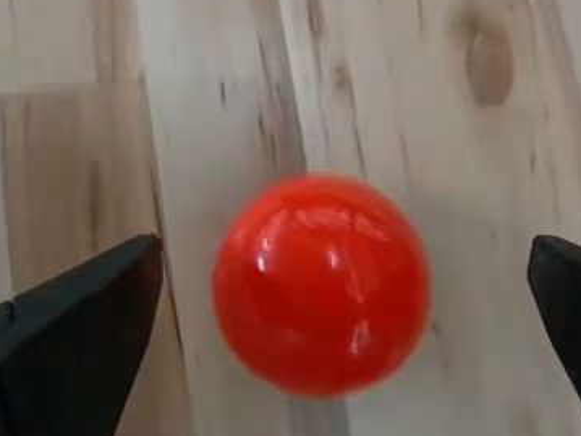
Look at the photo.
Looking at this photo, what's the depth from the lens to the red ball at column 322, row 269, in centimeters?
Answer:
11.9
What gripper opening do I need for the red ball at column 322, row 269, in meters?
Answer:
0.052
